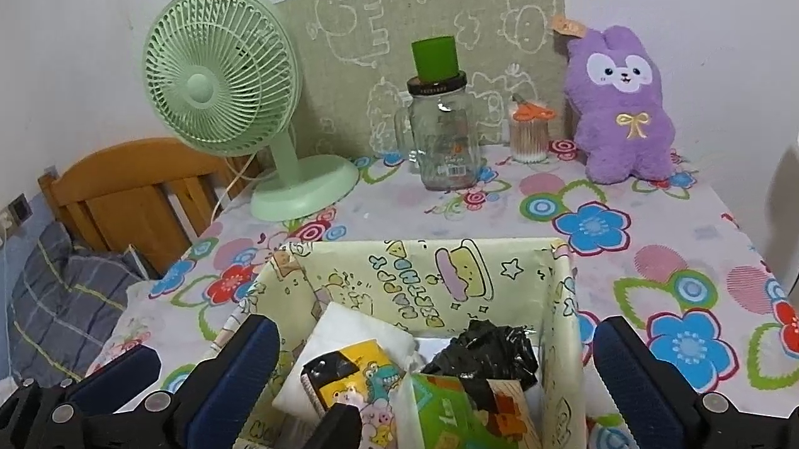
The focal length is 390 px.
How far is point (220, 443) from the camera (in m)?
0.066
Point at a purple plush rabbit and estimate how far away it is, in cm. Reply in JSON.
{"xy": [624, 111], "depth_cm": 41.8}
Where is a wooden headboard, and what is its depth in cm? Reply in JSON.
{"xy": [124, 193], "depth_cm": 72.5}
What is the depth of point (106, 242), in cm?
84.6
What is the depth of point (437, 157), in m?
0.464
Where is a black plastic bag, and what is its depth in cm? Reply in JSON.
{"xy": [488, 345], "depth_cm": 22.5}
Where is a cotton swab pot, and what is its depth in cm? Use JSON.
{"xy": [530, 137], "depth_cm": 50.3}
